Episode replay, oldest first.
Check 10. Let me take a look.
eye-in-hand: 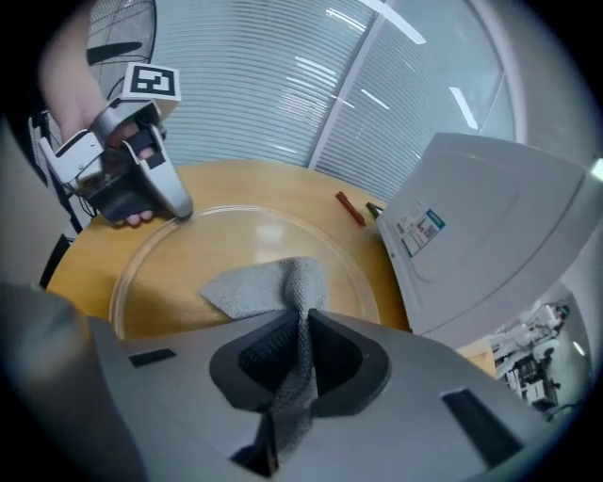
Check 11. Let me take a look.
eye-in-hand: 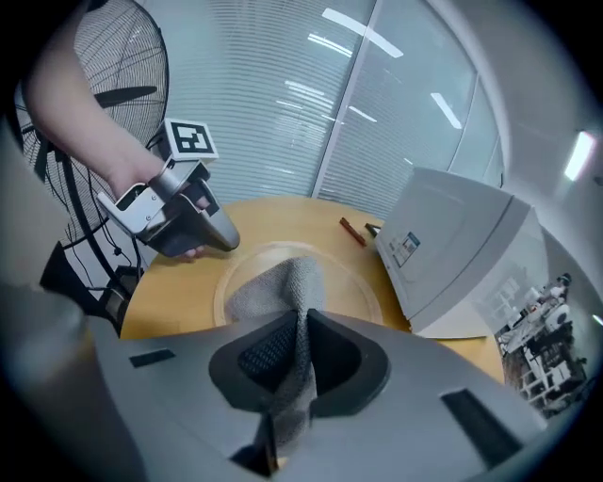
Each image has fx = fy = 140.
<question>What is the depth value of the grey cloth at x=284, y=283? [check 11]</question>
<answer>12.2 cm</answer>
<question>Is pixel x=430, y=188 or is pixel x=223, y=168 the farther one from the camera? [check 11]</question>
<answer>pixel x=223, y=168</answer>
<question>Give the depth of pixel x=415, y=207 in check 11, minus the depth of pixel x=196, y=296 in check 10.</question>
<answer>15.6 cm</answer>
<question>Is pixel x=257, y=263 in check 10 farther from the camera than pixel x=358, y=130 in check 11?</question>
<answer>no</answer>
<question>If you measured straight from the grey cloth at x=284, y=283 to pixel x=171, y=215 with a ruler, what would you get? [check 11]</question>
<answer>16.9 cm</answer>
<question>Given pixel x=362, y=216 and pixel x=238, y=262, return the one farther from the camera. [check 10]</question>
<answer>pixel x=362, y=216</answer>
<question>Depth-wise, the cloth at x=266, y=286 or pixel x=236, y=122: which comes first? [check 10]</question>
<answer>the cloth at x=266, y=286</answer>
